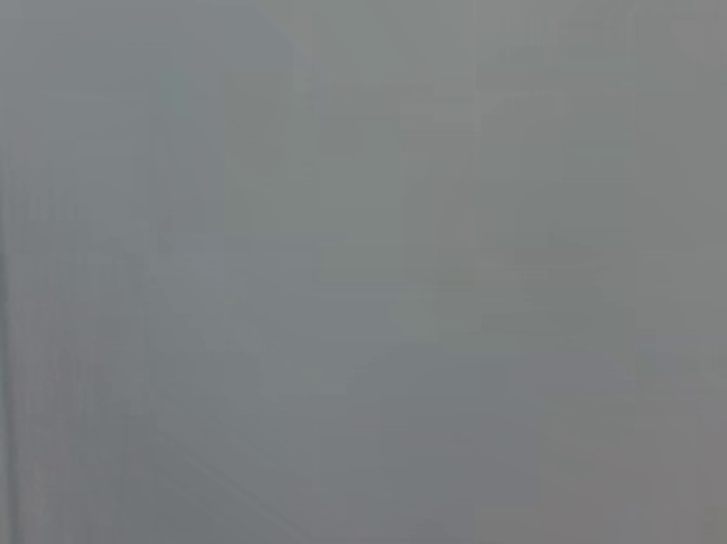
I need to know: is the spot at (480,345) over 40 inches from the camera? No
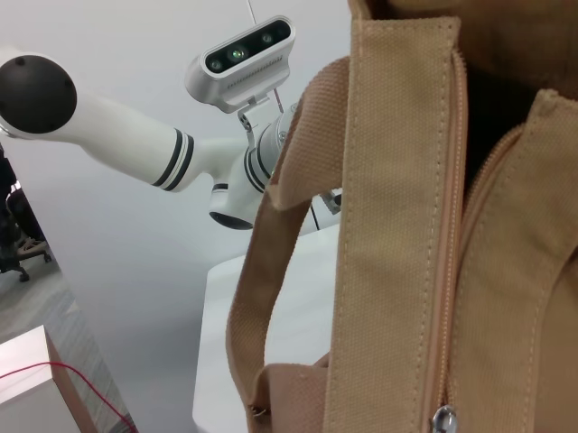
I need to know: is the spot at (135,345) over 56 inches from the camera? No
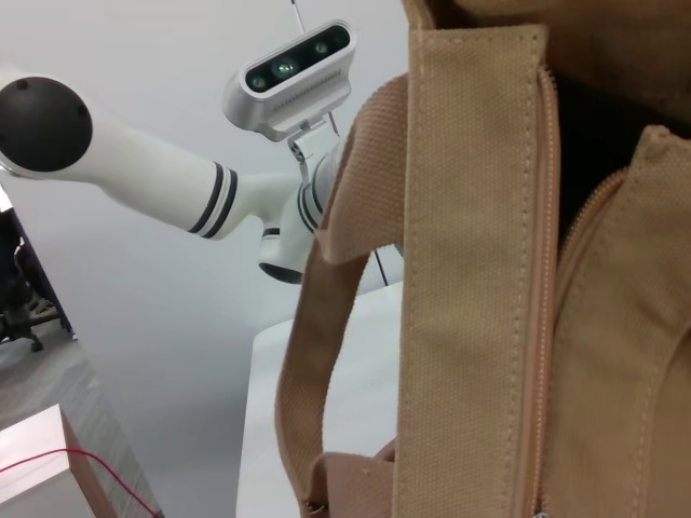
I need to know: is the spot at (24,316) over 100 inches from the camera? Yes
